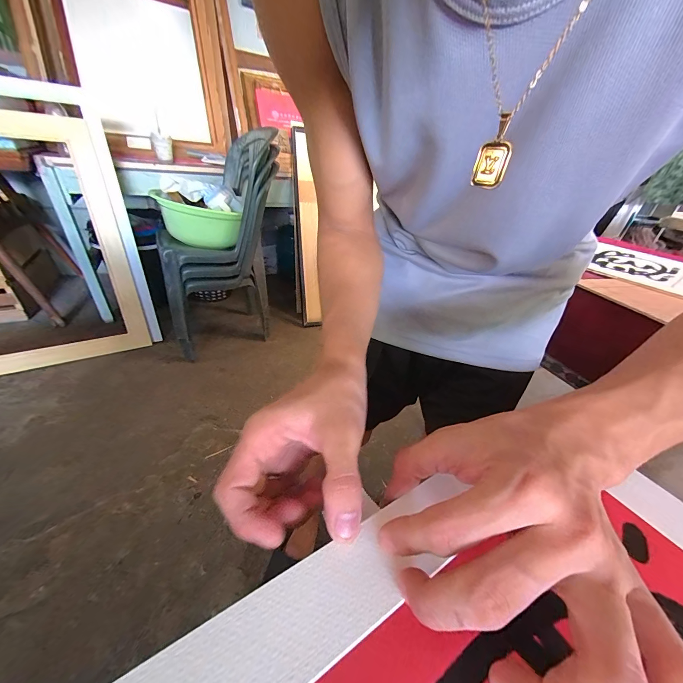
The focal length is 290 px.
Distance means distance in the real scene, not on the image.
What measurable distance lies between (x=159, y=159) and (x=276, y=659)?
1700 mm

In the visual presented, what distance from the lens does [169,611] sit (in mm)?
655

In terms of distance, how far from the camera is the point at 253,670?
0.372ft

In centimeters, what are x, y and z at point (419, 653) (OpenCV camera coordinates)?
(3.3, 13.2, 12.2)

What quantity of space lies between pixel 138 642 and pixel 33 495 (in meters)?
0.593

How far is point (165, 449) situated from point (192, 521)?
0.307 metres

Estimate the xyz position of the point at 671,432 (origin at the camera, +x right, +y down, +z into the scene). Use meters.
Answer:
(0.189, 0.052, 0.166)

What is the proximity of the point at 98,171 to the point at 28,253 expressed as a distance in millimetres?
1082

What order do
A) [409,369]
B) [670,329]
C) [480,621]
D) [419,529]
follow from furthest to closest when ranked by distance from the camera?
[409,369]
[670,329]
[419,529]
[480,621]

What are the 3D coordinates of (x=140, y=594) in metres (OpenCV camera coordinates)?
(-0.477, 0.602, 0.687)

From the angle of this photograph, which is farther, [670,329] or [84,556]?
[84,556]

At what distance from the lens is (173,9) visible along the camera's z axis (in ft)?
5.252

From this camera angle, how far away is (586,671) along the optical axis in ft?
0.296

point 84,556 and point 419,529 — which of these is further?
point 84,556

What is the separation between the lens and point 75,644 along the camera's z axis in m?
0.621

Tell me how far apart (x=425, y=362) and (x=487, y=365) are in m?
0.085

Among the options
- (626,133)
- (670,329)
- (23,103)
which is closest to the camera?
(626,133)

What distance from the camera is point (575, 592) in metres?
0.107

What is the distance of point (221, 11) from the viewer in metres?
1.456

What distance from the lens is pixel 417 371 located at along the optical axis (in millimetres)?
456

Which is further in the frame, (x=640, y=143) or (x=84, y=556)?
(x=84, y=556)

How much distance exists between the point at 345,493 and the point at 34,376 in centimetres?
181.0

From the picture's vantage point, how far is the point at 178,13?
1.627m
